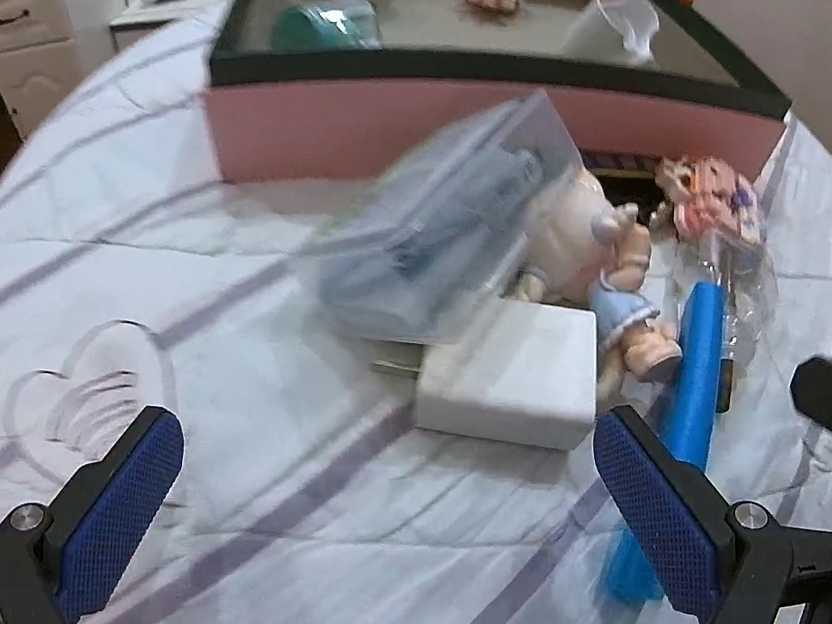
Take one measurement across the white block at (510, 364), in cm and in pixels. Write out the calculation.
Real size ≈ 4.1 cm
Opposite edges: (499, 441), (520, 301)
Apparent size = √((520 − 499)² + (441 − 301)²) = 142 px
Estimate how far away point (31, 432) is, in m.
0.12
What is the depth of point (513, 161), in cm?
14.0
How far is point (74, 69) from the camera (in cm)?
89.6
